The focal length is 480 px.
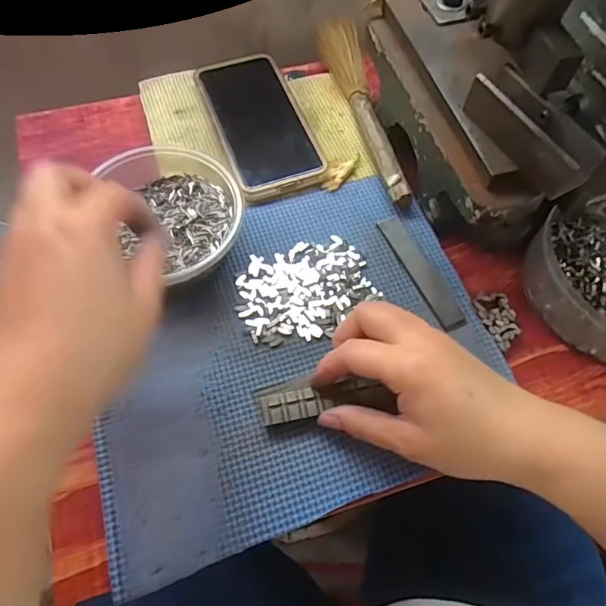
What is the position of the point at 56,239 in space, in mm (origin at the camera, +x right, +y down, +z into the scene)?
(-103, -26, 199)

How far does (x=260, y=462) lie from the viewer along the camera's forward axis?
0.295 meters

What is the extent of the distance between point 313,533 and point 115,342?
0.876 metres

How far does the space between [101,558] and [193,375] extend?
4.60 inches

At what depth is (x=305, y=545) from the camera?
0.933 m

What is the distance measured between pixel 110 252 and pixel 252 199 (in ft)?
0.613

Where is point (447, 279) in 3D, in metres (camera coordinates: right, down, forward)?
(0.110, -0.018, 0.362)

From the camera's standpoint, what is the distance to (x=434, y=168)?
351 millimetres

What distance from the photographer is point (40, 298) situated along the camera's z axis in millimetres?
190

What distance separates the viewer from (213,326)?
0.336 meters

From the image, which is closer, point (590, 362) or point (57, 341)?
point (57, 341)

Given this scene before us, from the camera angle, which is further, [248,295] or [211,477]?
[248,295]

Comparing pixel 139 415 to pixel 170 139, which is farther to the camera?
pixel 170 139

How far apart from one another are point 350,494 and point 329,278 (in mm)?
148

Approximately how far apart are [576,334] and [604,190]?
0.334 feet

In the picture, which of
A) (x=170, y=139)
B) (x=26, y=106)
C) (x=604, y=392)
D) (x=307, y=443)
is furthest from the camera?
(x=26, y=106)

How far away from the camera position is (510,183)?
0.318 m

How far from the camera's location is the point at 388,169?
38.6cm

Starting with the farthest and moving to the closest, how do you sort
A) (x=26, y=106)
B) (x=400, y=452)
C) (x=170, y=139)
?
(x=26, y=106)
(x=170, y=139)
(x=400, y=452)

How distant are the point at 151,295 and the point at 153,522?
14.2 centimetres

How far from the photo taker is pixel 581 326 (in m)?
0.338

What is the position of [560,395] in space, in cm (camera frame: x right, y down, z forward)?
(17.8, 6.4, 33.0)

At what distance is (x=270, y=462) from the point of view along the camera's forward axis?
0.296m
